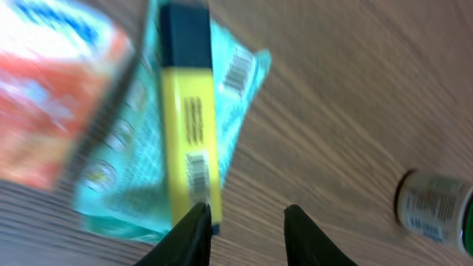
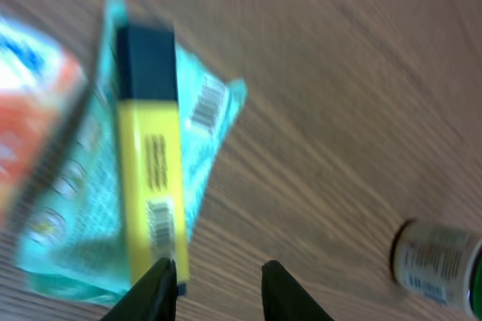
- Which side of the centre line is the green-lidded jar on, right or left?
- Right
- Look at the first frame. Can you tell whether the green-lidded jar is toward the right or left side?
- Right
